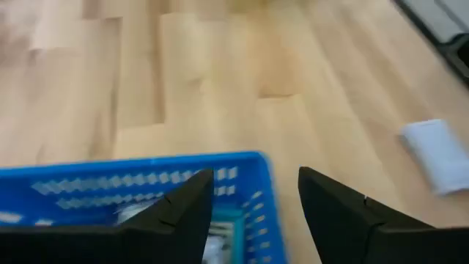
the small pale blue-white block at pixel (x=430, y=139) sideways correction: 0.154 m to the right.
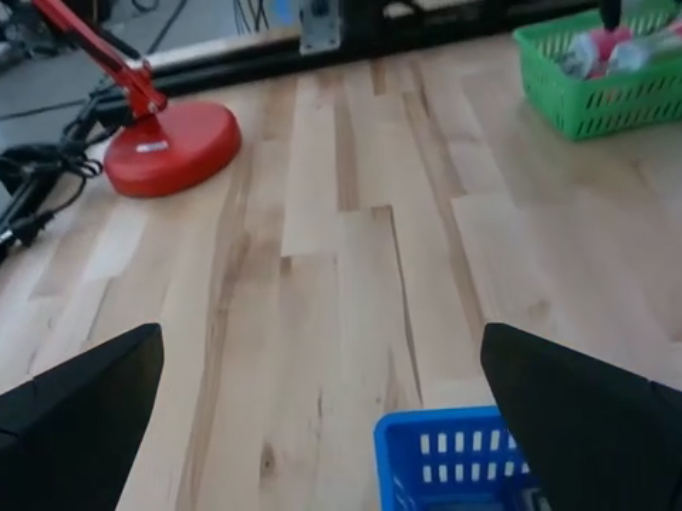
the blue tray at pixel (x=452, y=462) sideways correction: 0.063 m to the right.
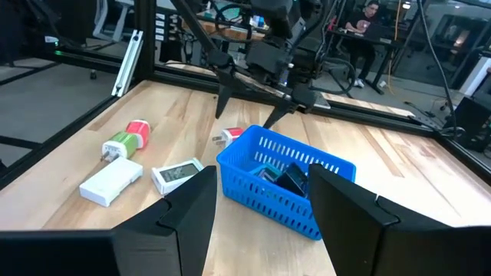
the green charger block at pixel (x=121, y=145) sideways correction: 0.166 m to the left.
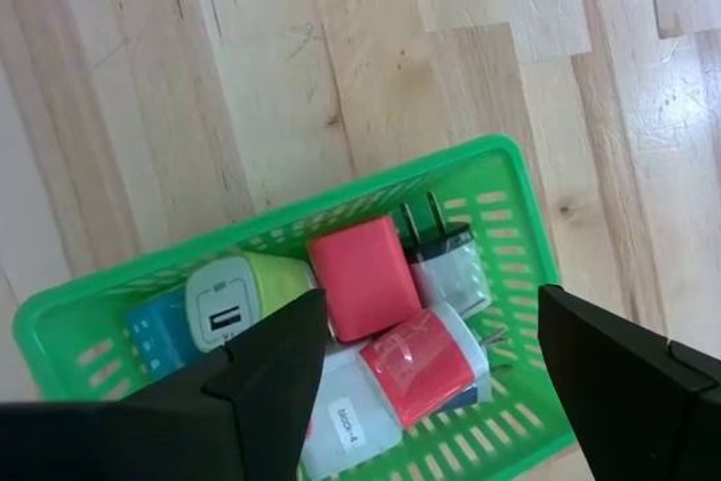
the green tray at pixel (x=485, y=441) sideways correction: 0.025 m to the right.
